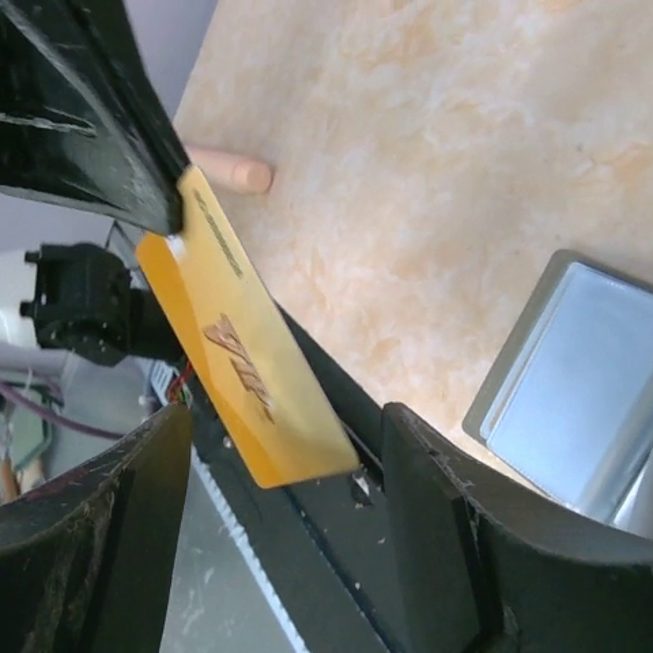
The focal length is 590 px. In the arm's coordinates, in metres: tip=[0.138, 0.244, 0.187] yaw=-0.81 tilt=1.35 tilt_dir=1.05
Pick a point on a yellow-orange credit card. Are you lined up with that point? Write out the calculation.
Yellow-orange credit card: at (226, 320)
Going straight down, the gripper lands at: (294, 413)
Gap right in the image ≈ -0.011 m
Gap up in the image ≈ 0.026 m
Image right, in the arm's axes = (cos(yaw), sin(yaw)) = (cos(-0.81), sin(-0.81)) = (0.689, -0.724)
Image up, in the arm's axes = (-sin(yaw), cos(yaw)) = (0.724, 0.689)
Move = gap right × image right + gap up × image up = -0.011 × (0.689, -0.724) + 0.026 × (0.724, 0.689) = (0.011, 0.026) m
New position = tip + move = (0.138, 0.244) + (0.011, 0.026) = (0.149, 0.270) m
Distance to move = √(0.011² + 0.026²) = 0.028 m
Lined up (within 0.02 m)? 0.028 ≥ 0.02, so no
